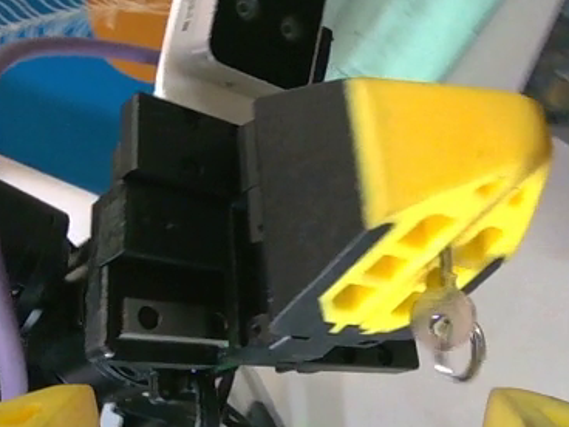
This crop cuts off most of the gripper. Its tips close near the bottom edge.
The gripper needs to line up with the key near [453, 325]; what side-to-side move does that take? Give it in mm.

right 36 millimetres

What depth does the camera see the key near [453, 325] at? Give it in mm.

about 133 millimetres

